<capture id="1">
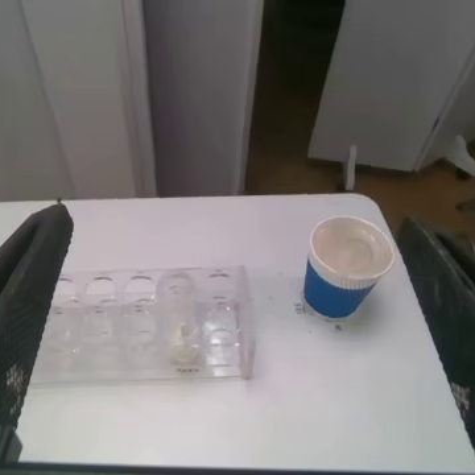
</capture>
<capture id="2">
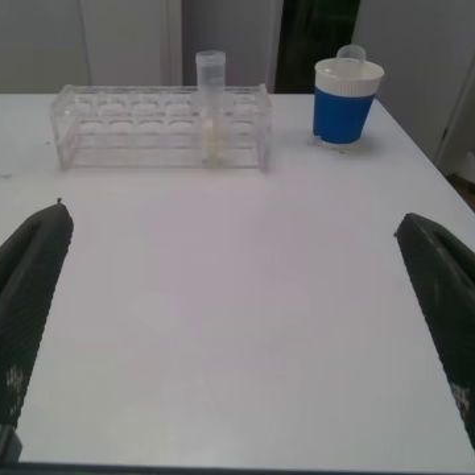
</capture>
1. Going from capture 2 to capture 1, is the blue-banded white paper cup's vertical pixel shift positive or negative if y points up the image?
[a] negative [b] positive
[a]
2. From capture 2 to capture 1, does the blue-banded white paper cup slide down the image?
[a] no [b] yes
[b]
